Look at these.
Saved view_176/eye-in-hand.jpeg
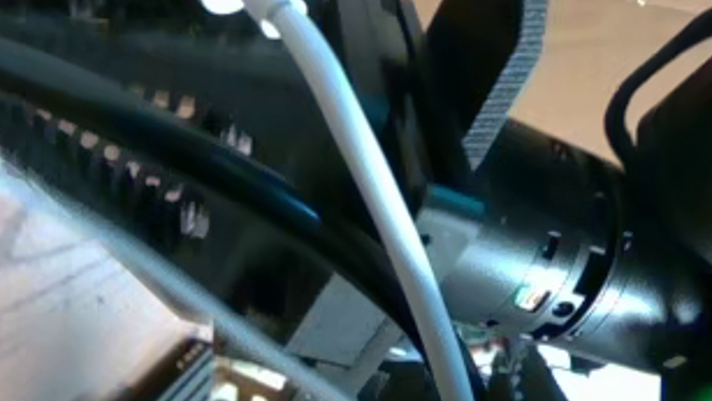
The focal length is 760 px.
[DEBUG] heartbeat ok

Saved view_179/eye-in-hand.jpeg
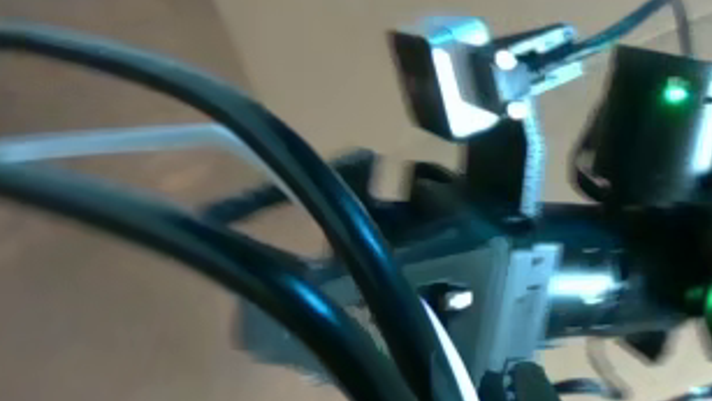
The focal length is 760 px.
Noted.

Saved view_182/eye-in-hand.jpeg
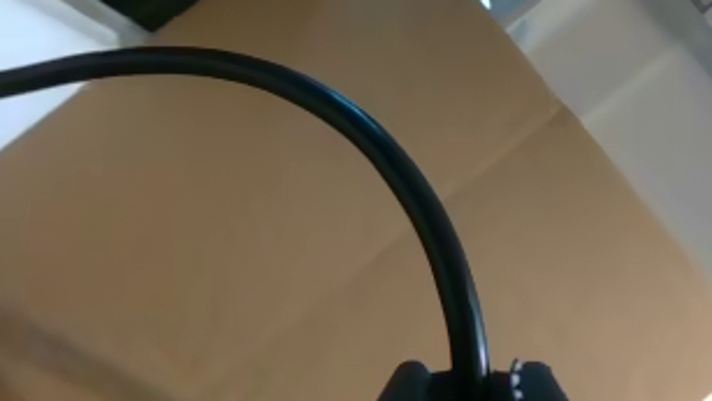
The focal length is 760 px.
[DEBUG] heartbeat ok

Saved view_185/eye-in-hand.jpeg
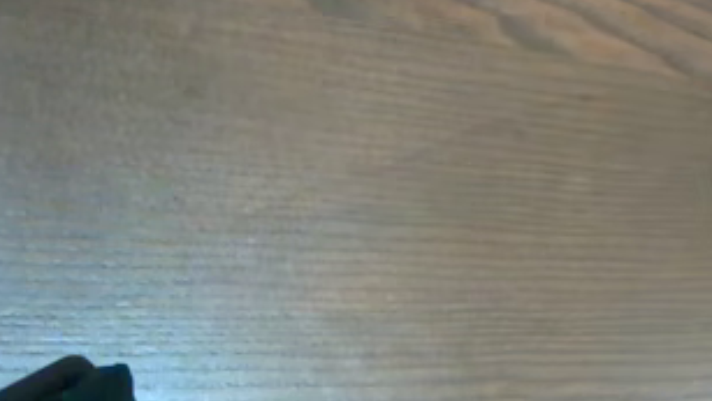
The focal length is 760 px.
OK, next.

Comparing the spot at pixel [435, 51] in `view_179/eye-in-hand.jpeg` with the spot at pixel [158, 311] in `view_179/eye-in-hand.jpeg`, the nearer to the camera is the spot at pixel [435, 51] in `view_179/eye-in-hand.jpeg`.
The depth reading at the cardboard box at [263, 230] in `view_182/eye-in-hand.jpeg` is 39.9 inches.
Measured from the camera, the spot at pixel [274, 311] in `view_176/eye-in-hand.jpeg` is 6.4 inches away.
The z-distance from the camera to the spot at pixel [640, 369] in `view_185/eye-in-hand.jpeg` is 13.7 inches.
